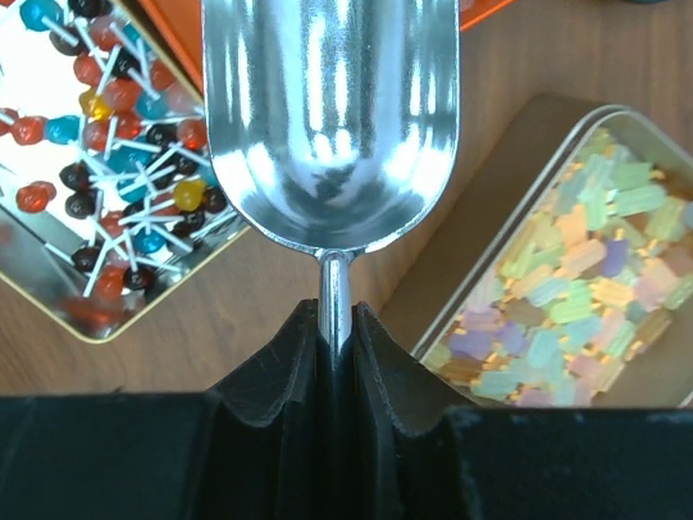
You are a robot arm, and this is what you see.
Input: How far does point (427, 89) sit from point (64, 355)?
A: 18 centimetres B: 27 centimetres
Output: B: 27 centimetres
Input: Tell me how far into the scene point (233, 442) sits, measured from the camera.
A: 2 centimetres B: 4 centimetres
Output: B: 4 centimetres
Input: Estimate, in the real 3D scene, the distance from point (587, 243) to point (233, 442).
A: 32 centimetres B: 15 centimetres C: 7 centimetres
Output: A: 32 centimetres
